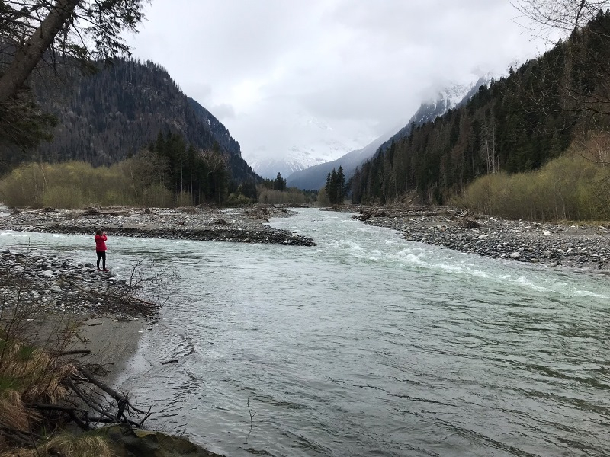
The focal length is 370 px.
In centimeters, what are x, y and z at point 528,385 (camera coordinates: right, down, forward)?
(342, 242, 562)

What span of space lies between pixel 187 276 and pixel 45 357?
9.99 m

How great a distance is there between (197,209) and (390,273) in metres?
51.2

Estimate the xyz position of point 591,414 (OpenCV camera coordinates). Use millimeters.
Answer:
(3743, 2437, 4785)

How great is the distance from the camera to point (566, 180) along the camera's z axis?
33.2 meters

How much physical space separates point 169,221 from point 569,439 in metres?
38.2

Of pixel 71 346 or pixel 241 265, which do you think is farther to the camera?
pixel 241 265

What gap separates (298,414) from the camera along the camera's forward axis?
4.84 m

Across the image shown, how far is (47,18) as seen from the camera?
282 inches

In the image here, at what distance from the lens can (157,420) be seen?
4473 millimetres

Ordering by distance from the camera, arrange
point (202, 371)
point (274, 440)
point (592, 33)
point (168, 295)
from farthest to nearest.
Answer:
point (168, 295), point (202, 371), point (274, 440), point (592, 33)

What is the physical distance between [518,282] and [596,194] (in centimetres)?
2222

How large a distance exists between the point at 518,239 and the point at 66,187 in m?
60.5

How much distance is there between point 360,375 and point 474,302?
6317mm

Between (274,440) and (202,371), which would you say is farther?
(202,371)

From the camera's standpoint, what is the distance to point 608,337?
7.71m

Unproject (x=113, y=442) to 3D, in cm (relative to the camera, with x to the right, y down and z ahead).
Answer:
(-174, 195, 334)

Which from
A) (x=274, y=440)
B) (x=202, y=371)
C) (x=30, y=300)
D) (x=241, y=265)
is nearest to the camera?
(x=274, y=440)

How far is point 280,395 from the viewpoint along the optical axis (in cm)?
529

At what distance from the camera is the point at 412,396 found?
5.33 m

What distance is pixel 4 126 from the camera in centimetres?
827

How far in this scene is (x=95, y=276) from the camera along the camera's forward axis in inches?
486

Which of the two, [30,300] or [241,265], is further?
[241,265]
